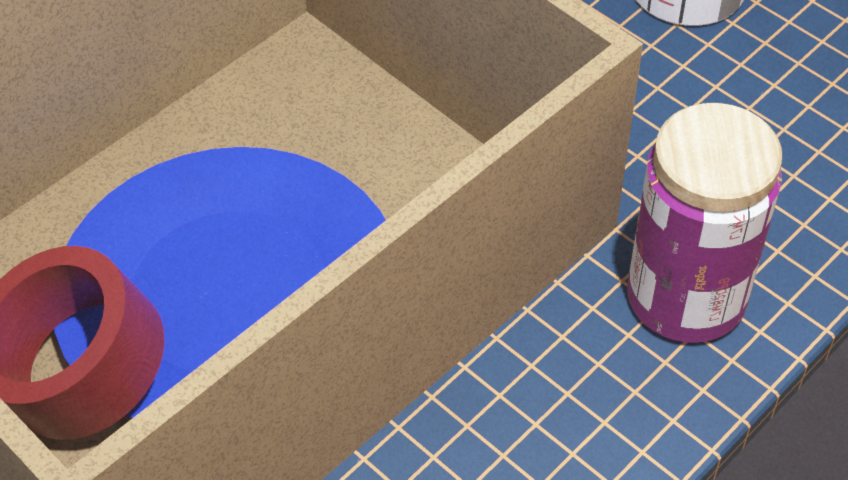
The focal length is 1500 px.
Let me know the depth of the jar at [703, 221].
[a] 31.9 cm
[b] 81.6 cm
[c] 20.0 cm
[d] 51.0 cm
b
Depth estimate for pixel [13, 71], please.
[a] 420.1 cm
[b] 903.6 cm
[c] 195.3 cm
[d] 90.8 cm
d
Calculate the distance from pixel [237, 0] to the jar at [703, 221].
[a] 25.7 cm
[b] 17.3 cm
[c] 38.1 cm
c
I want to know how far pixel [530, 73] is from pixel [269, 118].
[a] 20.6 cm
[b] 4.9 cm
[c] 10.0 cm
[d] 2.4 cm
a
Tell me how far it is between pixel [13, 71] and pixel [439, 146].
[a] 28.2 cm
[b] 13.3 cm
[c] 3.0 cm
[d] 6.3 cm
a
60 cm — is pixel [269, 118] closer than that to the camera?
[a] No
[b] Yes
a
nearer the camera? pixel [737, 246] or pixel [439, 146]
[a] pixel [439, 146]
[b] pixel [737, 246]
b
